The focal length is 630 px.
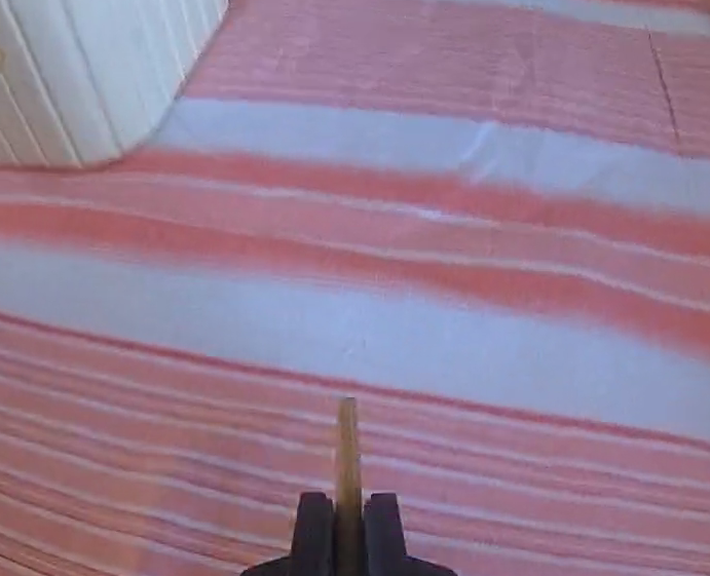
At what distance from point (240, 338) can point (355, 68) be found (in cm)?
12.3

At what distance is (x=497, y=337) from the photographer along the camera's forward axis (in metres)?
0.170

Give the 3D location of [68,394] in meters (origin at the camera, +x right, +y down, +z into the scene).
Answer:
(-0.082, 0.029, 0.166)

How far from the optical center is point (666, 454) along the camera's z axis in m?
0.149

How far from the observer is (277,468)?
0.153m

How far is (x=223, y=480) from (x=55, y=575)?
0.171 feet

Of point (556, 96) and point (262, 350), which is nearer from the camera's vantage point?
point (262, 350)

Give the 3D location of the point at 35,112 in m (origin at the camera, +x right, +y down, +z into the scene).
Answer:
(-0.109, -0.062, 0.192)

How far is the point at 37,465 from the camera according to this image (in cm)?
15.4

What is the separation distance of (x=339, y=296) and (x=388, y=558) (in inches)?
3.87

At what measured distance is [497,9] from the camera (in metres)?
0.261

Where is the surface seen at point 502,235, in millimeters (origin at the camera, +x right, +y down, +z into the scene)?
(45, -16, 189)

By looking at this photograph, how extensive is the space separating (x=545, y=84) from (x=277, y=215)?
0.117 metres

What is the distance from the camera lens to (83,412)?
0.162 metres

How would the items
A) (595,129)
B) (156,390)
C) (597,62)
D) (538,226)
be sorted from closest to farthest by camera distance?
(156,390)
(538,226)
(595,129)
(597,62)

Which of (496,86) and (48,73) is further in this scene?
(496,86)

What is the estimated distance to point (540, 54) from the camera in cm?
24.0

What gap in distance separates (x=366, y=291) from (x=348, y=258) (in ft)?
0.043

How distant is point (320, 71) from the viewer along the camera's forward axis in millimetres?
238

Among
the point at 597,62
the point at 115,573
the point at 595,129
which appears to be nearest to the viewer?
the point at 115,573

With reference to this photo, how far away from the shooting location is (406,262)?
0.185 m

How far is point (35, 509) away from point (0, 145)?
0.454 feet

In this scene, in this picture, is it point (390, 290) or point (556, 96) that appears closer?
point (390, 290)
